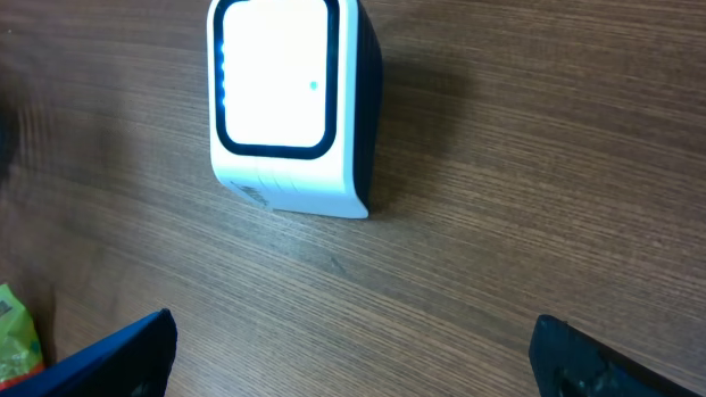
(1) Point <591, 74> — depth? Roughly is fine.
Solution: ~21 centimeters
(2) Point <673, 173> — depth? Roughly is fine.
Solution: ~19 centimeters
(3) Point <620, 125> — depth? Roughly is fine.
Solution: ~20 centimeters
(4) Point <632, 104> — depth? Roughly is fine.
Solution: ~20 centimeters
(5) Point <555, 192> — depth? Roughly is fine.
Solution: ~21 centimeters
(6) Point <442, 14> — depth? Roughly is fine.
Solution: ~25 centimeters
